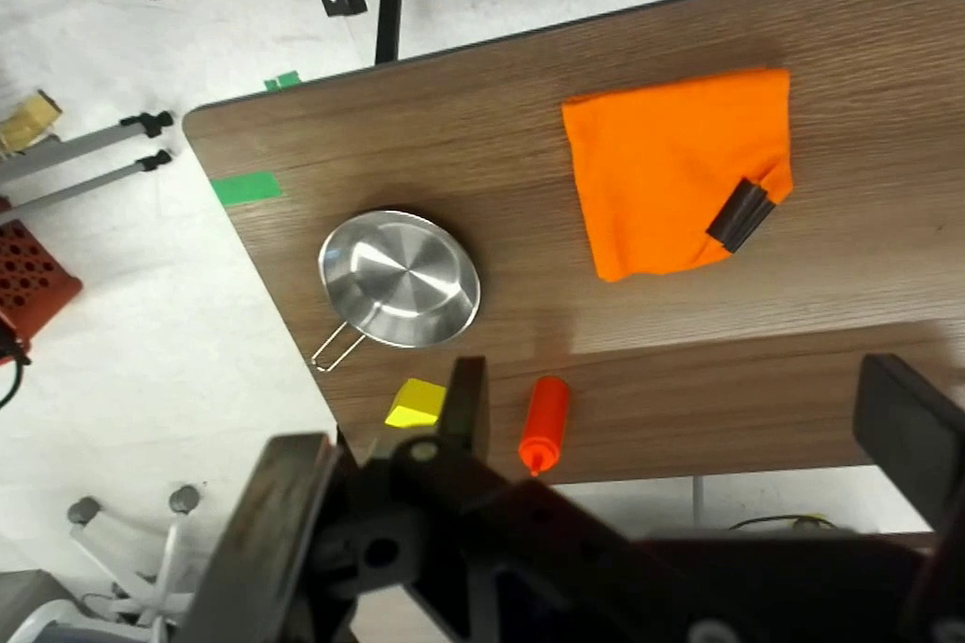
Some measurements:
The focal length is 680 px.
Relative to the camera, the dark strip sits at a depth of 19.9 in.
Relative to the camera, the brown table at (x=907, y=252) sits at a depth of 21.0 in.
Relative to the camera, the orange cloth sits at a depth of 19.9 in.
